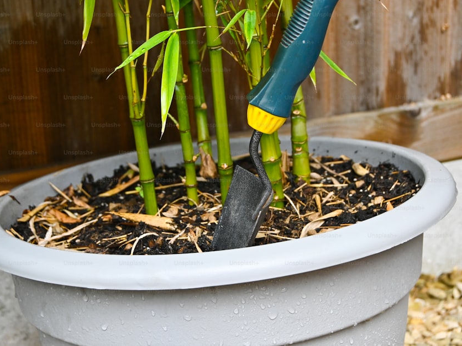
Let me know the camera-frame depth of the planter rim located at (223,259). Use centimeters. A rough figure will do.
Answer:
74 cm
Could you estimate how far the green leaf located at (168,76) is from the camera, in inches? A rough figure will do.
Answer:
32 in
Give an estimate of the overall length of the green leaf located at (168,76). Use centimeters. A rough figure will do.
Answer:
10 cm
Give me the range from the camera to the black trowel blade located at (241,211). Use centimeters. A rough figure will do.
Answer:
87 cm
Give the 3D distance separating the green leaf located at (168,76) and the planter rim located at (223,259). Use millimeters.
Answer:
188 mm
